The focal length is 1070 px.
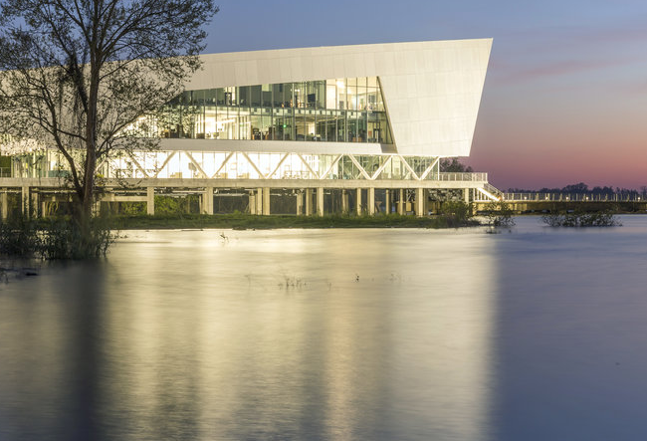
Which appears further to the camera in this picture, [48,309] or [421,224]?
[421,224]

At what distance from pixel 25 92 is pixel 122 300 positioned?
18908 millimetres

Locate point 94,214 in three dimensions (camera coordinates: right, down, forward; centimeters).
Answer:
(-836, -22, 3881)

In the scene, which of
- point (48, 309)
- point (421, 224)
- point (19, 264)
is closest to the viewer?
point (48, 309)

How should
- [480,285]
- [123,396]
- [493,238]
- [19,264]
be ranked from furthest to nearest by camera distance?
[493,238] → [19,264] → [480,285] → [123,396]

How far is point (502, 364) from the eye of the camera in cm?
1315

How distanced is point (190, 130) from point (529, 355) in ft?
219

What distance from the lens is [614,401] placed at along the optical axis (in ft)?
34.7

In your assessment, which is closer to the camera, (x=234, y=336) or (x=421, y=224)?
(x=234, y=336)

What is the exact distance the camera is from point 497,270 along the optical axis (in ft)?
103

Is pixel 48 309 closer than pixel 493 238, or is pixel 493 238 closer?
pixel 48 309

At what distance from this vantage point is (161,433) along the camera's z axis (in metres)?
8.80

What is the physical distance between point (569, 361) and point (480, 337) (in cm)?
262

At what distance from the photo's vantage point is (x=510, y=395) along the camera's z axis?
10.9 meters

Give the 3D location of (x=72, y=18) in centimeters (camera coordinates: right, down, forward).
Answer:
(-898, -722, 3792)

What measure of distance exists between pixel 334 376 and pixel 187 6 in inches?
1112

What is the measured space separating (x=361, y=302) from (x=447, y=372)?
8737 mm

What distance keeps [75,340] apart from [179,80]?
25.0 m

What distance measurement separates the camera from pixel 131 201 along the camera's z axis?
255 feet

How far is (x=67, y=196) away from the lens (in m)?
44.3

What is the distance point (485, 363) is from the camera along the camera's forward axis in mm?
13226

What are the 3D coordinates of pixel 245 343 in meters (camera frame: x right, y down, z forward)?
(-1.08, 1.70, 14.79)

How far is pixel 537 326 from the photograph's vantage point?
56.7ft
